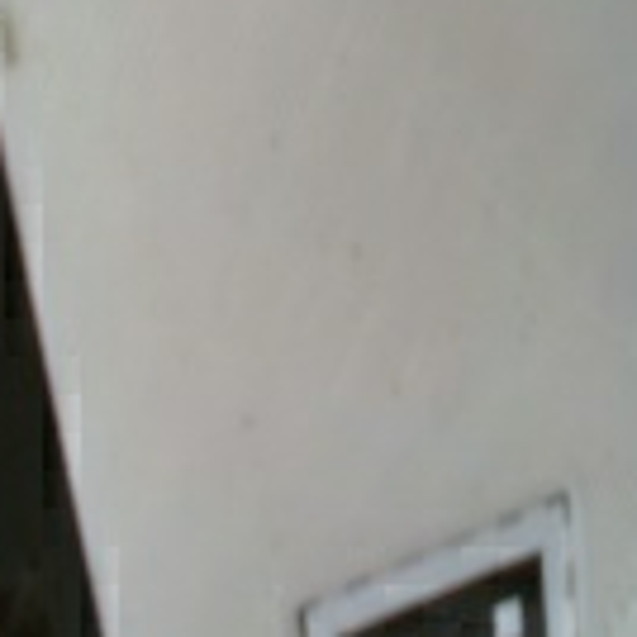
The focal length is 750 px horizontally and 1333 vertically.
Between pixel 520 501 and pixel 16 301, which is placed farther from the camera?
pixel 16 301

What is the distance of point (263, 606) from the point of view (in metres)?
0.068

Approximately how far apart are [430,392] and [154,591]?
26mm

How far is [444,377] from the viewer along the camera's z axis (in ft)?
0.201

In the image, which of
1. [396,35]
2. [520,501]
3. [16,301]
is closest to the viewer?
[396,35]

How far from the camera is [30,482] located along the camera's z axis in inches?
10.56

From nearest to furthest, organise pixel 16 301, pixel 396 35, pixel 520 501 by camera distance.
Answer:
pixel 396 35 < pixel 520 501 < pixel 16 301

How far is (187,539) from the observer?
6.6 centimetres

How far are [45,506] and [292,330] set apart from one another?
9.14 inches

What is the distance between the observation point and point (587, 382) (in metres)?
0.065

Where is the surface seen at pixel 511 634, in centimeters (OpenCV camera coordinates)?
(1.8, 1.7, 7.0)

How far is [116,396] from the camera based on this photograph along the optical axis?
0.205 feet

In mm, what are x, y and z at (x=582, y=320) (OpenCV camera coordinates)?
(22, 0, 60)

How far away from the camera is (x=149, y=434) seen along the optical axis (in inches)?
2.50

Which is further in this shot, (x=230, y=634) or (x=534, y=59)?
(x=230, y=634)

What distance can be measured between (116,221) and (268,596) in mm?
23

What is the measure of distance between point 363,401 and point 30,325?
21.5cm

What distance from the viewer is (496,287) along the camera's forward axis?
0.175 ft

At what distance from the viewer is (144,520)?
65 mm

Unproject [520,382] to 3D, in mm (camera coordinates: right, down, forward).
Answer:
(18, 3, 64)
